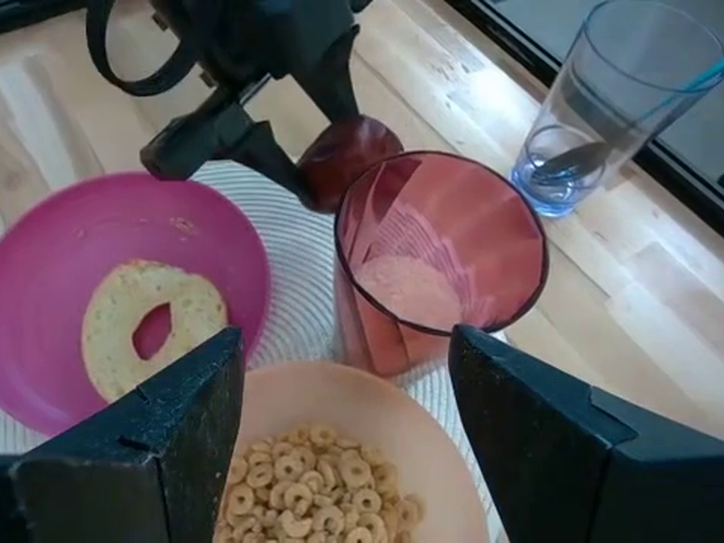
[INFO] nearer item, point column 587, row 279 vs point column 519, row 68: Point column 587, row 279
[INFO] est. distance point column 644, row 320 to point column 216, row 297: 31.9 cm
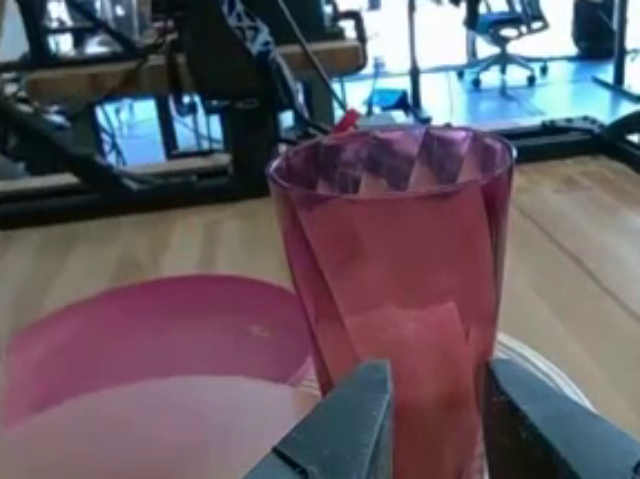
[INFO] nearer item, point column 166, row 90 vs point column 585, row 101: Point column 166, row 90
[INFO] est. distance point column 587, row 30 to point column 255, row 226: 410.1 cm
